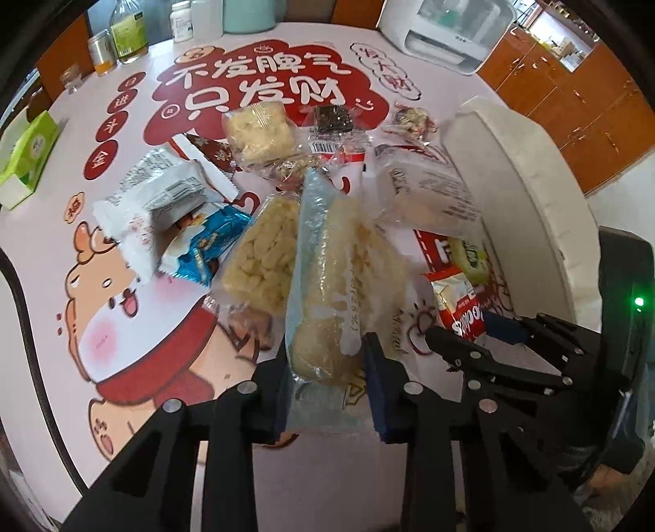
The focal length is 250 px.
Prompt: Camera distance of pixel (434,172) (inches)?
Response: 6.9 inches.

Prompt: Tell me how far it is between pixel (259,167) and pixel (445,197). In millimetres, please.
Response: 154 millimetres.

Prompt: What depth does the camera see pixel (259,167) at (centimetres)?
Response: 19.4 centimetres.

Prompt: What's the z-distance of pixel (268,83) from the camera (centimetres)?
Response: 24.8 centimetres.

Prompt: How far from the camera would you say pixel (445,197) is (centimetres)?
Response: 17.3 centimetres.

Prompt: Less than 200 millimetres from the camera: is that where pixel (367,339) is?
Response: Yes.

